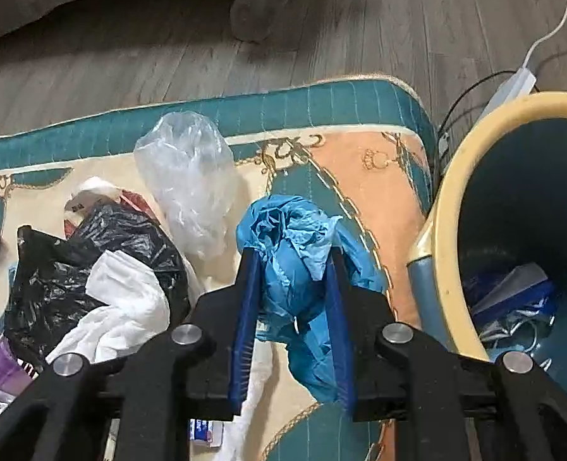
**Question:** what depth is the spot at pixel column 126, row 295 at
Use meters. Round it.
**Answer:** Around 0.23 meters.

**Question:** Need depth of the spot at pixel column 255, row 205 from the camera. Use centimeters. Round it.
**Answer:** Somewhere near 14 centimeters.

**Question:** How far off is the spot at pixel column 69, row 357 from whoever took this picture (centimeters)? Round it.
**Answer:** Depth: 7 centimeters.

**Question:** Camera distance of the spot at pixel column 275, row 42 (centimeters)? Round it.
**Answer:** About 68 centimeters from the camera.

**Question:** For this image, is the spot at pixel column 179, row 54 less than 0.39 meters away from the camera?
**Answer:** no

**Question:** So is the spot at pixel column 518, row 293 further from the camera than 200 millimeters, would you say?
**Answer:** yes

